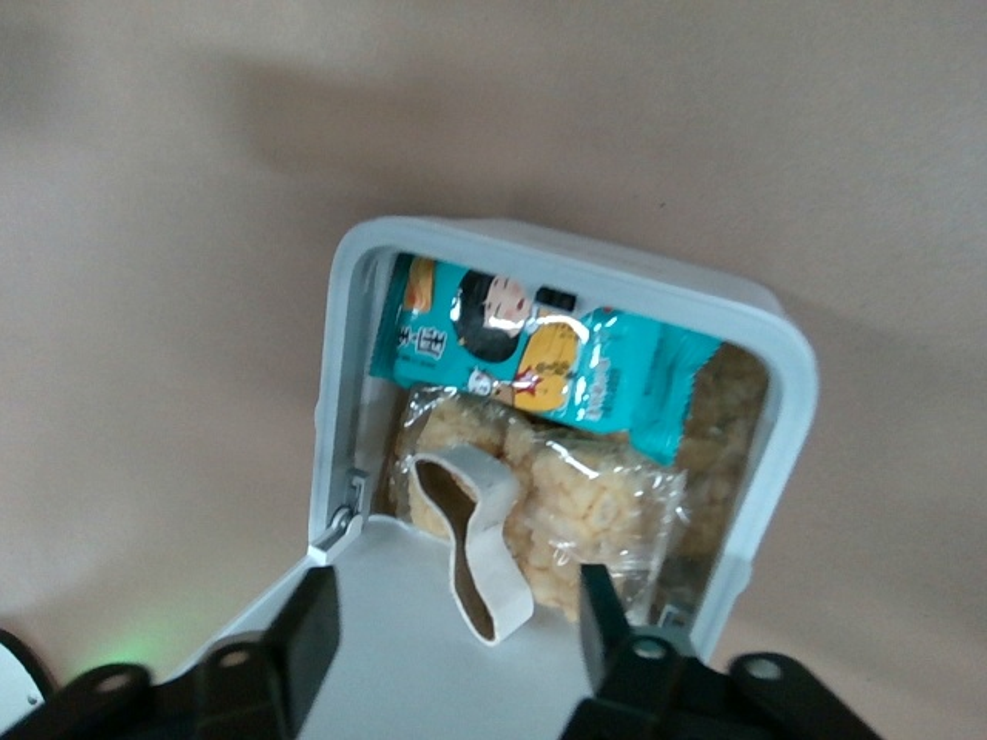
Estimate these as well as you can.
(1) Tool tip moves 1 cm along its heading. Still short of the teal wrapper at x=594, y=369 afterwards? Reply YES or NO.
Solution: YES.
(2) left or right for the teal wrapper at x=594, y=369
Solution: Looks like right.
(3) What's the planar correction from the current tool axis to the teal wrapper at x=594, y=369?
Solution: Shift 4.1 cm to the right and 5.8 cm up.
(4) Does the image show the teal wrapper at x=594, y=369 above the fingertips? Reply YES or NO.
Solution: YES.
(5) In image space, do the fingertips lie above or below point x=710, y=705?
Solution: The fingertips appear above point x=710, y=705 in the image.
